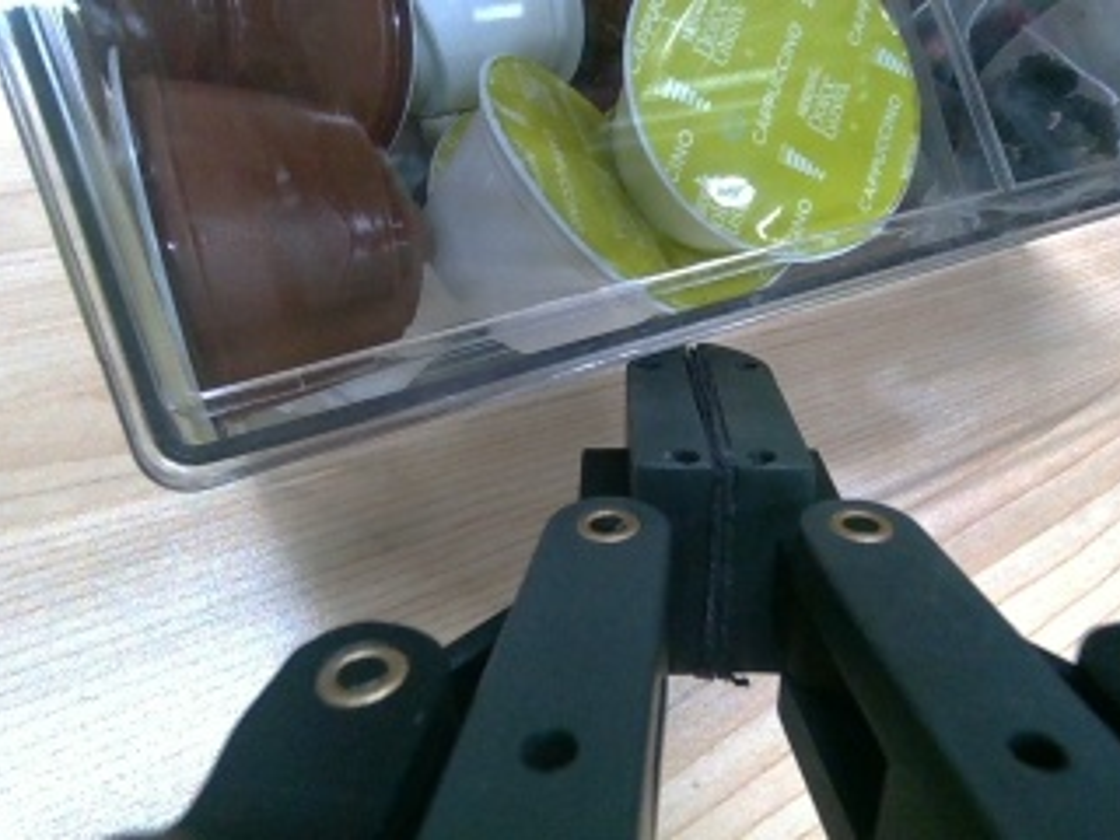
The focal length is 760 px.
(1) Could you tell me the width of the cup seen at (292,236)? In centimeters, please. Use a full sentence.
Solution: The physical width of the cup seen at (292,236) comes out to 3.2 centimeters.
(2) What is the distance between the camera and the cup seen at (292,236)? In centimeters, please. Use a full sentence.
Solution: The range from the camera to the cup seen at (292,236) is 9.5 centimeters.
